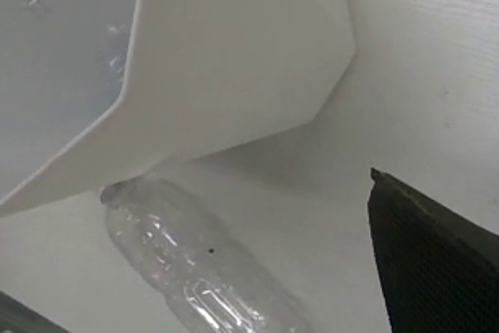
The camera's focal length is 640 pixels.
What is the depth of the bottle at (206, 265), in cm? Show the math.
Actual span ≈ 6.9 cm
Opposite edges: (168, 301), (234, 240)
Apparent span = √((234 − 168)² + (301 − 240)²) = 90 px
Depth = focal length × actual span ÷ apparent span = 640 × 6.9 ÷ 90 = 49.1 cm
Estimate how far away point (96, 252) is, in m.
0.58
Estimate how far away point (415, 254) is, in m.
0.12
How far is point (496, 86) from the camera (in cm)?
41.0
